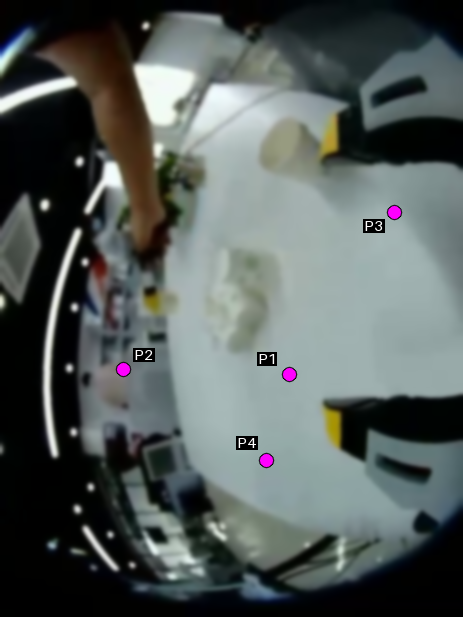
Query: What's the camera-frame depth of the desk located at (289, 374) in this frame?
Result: 27.3 centimetres
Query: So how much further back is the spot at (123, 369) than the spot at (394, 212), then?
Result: 184.2 centimetres
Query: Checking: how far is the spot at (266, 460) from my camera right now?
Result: 27.9 centimetres
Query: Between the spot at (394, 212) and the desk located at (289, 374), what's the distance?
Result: 24.9 centimetres
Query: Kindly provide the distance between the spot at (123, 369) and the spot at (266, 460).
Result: 228.7 centimetres
